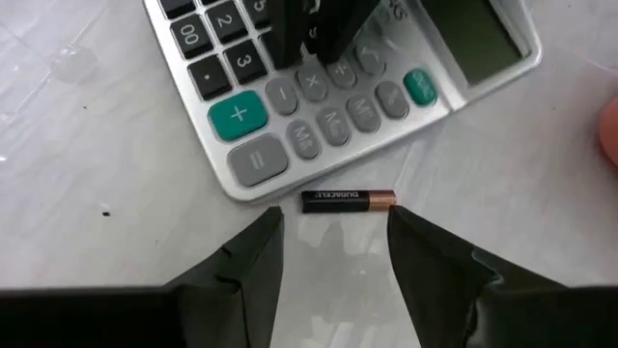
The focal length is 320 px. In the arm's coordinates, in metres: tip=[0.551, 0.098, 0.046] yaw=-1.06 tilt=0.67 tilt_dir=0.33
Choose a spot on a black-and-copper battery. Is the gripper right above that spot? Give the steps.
Black-and-copper battery: at (321, 201)
Where the gripper would land: (319, 239)
Error right in the picture ~ 0.000 m
Error up in the picture ~ 0.017 m
Picture right, in the arm's axes = (cos(yaw), sin(yaw)) = (cos(-1.06), sin(-1.06)) = (0.489, -0.872)
Picture up, in the arm's axes = (-sin(yaw), cos(yaw)) = (0.872, 0.489)
Move = error right * picture right + error up * picture up = 0.000 * (0.489, -0.872) + 0.017 * (0.872, 0.489) = (0.015, 0.008) m
Goal = tip + move = (0.551, 0.098) + (0.015, 0.008) = (0.566, 0.106) m
Length of the move = sqrt(0.015**2 + 0.008**2) = 0.017 m
Lined up (within 0.02 m)? 0.017 < 0.02, so yes
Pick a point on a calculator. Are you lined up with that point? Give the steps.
Calculator: at (288, 121)
Where the gripper would land: (319, 239)
Error right in the picture ~ -0.016 m
Error up in the picture ~ 0.050 m
Picture right, in the arm's axes = (cos(yaw), sin(yaw)) = (cos(-1.06), sin(-1.06)) = (0.489, -0.872)
Picture up, in the arm's axes = (-sin(yaw), cos(yaw)) = (0.872, 0.489)
Move = error right * picture right + error up * picture up = -0.016 * (0.489, -0.872) + 0.050 * (0.872, 0.489) = (0.036, 0.038) m
Goal = tip + move = (0.551, 0.098) + (0.036, 0.038) = (0.587, 0.136) m
Length of the move = sqrt(0.036**2 + 0.038**2) = 0.052 m
Lined up (within 0.02 m)? 0.052 >= 0.02, so no
